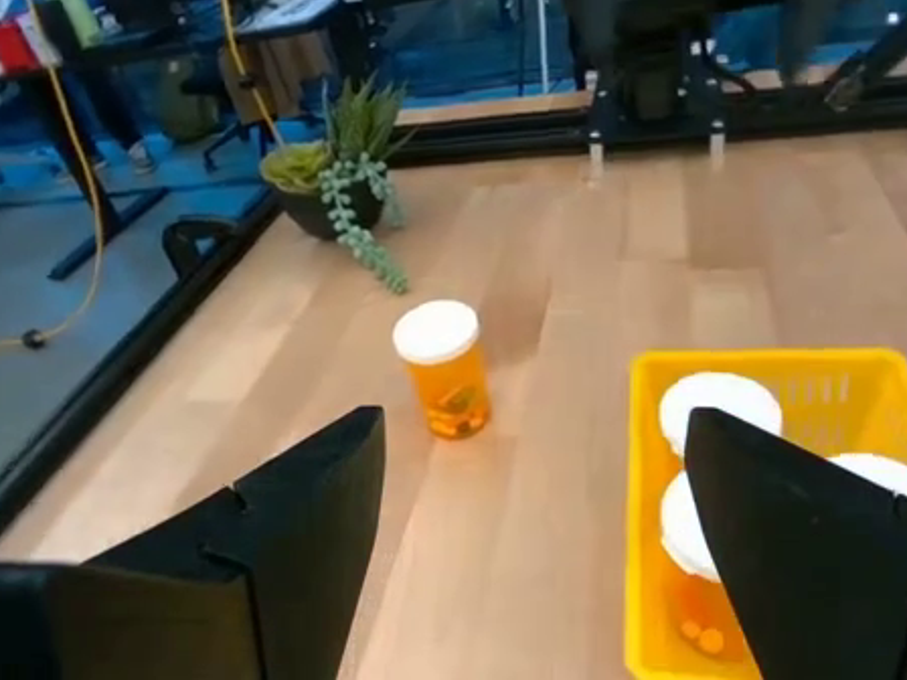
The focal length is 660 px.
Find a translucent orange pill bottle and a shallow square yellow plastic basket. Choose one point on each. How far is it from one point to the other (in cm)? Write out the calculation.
Translucent orange pill bottle: pixel (436, 332), depth ≈ 34.7 cm
Shallow square yellow plastic basket: pixel (849, 395), depth ≈ 29.5 cm
Difference across the image ≈ 19.1 cm
Depth difference = 34.7 − 29.5 = 5.2 cm
Distance = √(difference across the image² + depth difference²) = √(19.1² + 5.2²) = 19.8 cm
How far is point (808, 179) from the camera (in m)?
0.525
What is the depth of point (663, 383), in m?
0.306
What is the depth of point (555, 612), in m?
0.281
